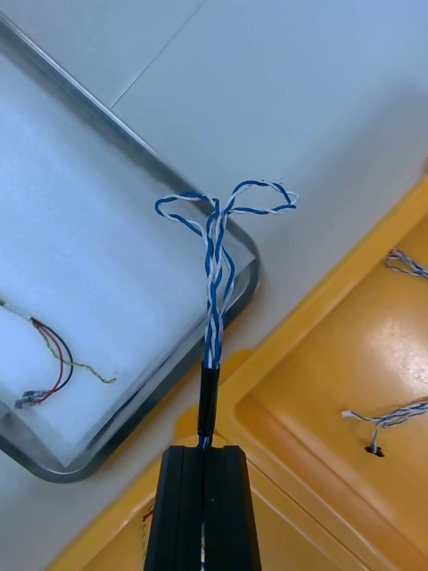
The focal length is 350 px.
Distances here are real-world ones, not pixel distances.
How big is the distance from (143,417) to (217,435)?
69 millimetres

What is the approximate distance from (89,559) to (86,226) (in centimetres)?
24.9

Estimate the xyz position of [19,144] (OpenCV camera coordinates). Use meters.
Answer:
(-0.149, -0.112, 0.278)

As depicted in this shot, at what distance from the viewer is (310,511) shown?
0.248 meters

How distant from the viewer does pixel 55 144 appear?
0.914ft

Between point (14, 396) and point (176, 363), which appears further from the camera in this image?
point (14, 396)

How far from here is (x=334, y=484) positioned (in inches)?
11.37

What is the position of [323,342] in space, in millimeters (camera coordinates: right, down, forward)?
(99, 48, 299)

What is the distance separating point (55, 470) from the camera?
0.283 m

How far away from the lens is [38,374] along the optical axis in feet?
0.979

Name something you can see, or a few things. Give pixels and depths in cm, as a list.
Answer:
- metal tray [248, 286]: 26.3 cm

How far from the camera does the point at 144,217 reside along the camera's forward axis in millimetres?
285

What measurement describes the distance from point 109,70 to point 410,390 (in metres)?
0.366

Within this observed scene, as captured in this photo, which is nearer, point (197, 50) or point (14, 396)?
point (197, 50)

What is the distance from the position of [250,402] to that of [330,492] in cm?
9.0

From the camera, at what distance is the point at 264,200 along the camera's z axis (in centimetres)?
28.8

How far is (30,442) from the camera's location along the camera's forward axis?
0.952 feet
